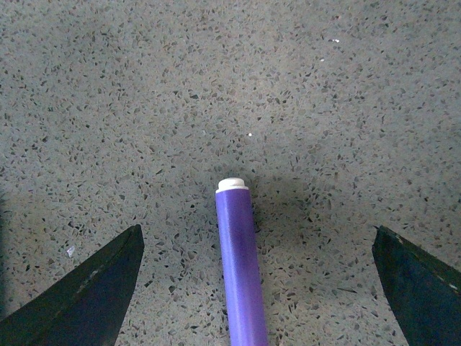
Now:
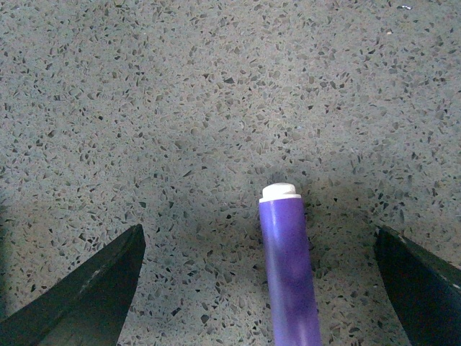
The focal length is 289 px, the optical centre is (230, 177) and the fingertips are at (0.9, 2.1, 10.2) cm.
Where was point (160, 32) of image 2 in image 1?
[138, 56]
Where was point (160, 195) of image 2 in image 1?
[137, 189]
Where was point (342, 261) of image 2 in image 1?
[282, 240]
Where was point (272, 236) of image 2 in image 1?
[225, 219]
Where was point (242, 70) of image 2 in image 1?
[205, 88]
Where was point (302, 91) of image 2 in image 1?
[252, 105]
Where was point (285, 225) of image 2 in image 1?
[236, 211]
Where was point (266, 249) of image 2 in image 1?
[220, 230]
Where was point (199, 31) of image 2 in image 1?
[171, 56]
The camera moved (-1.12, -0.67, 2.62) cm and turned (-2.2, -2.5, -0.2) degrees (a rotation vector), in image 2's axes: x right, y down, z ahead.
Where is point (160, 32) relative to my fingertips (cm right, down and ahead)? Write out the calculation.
In image 1: (138, 56)
Lens distortion: small
Corrected for the turn = (138, 56) rotated by (2.2, 2.5, 0.2) degrees = (151, 44)
Shift in y = 44 - 32 = 12 px
Pixels from centre = 44 - 177 = -133 px
Depth = (focal length * move down - pixels from centre * move ahead) / shift = (289 * (-0.67) - (-133) * 2.62) / 12 = (-193.63 - (-348.46)) / 12 = 154.83 / 12 = 12.9 cm
Right of the camera = (x - centre x) * depth / focal length = (160 - 230) * 12.9 / 289 = -3.1 cm
Down from the camera = (y - centre y) * depth / focal length = (32 - 177) * 12.9 / 289 = -6.5 cm
From the fingertips = (right, down, depth) - fingertips = (-3.1, -6.5, 12.9) - (0.9, 2.1, 10.2) = (-4.0, -8.6, 2.7) cm
Would closing now pinch that exact spot? no
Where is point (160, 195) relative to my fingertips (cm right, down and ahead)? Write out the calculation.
In image 1: (137, 189)
Lens distortion: small
Corrected for the turn = (137, 189) rotated by (2.2, 2.5, 0.2) degrees = (151, 178)
Shift in y = 178 - 195 = -17 px
Pixels from centre = 178 - 177 = 1 px
Depth = (focal length * move down - pixels from centre * move ahead) / shift = (289 * (-0.67) - 1 * 2.62) / (-17) = (-193.63 - 2.62) / (-17) = -196.25 / (-17) = 11.5 cm
Right of the camera = (x - centre x) * depth / focal length = (160 - 230) * 11.5 / 289 = -2.8 cm
Down from the camera = (y - centre y) * depth / focal length = (195 - 177) * 11.5 / 289 = 0.7 cm
From the fingertips = (right, down, depth) - fingertips = (-2.8, 0.7, 11.5) - (0.9, 2.1, 10.2) = (-3.7, -1.4, 1.3) cm
Would closing now pinch that exact spot? no
